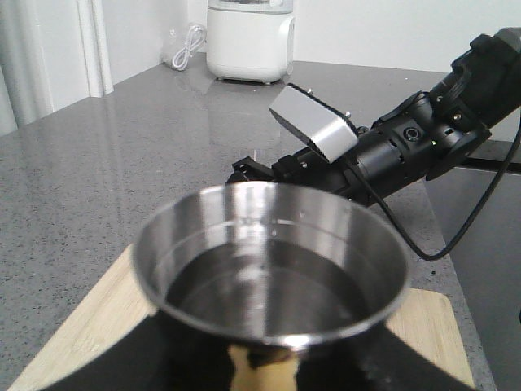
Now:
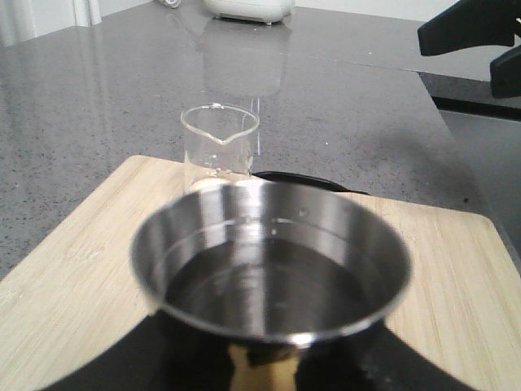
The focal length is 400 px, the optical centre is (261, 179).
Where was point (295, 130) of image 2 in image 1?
hidden
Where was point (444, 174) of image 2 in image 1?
[416, 245]
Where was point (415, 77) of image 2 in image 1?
hidden
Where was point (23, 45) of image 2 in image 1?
[42, 121]
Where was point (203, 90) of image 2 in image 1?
[203, 162]
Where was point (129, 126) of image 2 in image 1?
[133, 206]
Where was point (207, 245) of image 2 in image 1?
moved
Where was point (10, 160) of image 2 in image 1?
[28, 248]
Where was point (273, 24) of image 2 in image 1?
[271, 83]
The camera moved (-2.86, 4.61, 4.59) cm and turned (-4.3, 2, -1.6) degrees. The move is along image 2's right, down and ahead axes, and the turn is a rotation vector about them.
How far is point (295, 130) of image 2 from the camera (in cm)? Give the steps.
Same point in image 1: hidden, so can't triangulate
Estimated depth ≈ 44.1 cm
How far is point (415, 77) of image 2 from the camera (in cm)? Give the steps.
Same point in image 1: hidden, so can't triangulate
Estimated depth ≈ 67.0 cm
